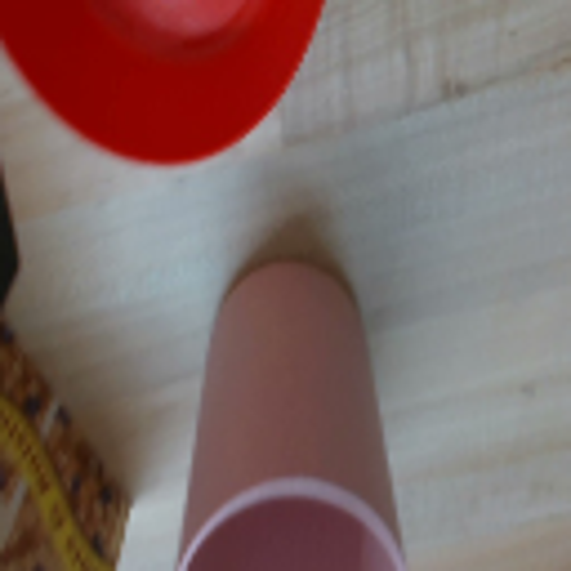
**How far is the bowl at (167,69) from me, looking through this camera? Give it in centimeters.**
18.8 centimeters

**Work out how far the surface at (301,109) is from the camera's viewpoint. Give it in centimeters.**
20.6 centimeters

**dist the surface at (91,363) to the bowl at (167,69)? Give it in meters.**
0.109 meters

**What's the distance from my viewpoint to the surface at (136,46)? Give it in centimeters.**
19.0 centimeters

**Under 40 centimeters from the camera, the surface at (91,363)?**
yes

